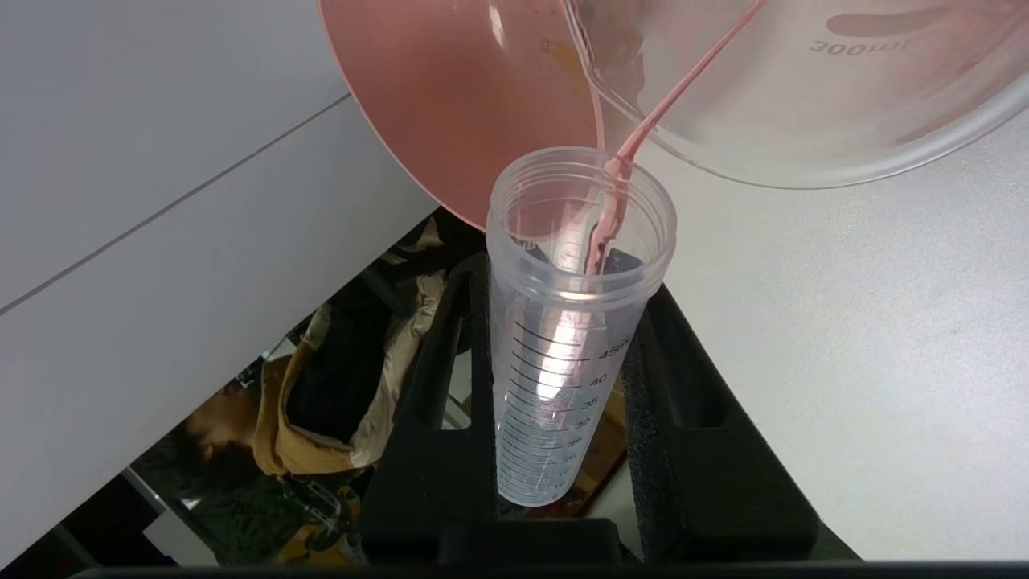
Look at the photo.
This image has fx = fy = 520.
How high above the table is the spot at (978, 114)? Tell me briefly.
Measured up from the table, the spot at (978, 114) is at 107 mm.
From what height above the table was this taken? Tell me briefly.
The camera is 197 mm above the table.
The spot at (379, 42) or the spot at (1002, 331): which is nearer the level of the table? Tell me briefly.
The one that's lower is the spot at (1002, 331).
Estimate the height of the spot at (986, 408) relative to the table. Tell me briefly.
The spot at (986, 408) is 0 mm above the table.
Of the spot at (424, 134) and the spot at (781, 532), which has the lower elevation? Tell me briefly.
Of the spot at (424, 134) and the spot at (781, 532), the spot at (424, 134) is lower.
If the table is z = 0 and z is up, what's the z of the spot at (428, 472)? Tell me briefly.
The spot at (428, 472) is 191 mm above the table.
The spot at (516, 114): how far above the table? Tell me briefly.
Relative to the table, the height of the spot at (516, 114) is 28 mm.
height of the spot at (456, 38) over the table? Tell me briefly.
Measured up from the table, the spot at (456, 38) is at 31 mm.
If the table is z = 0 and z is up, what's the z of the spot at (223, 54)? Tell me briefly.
Relative to the table, the height of the spot at (223, 54) is 102 mm.
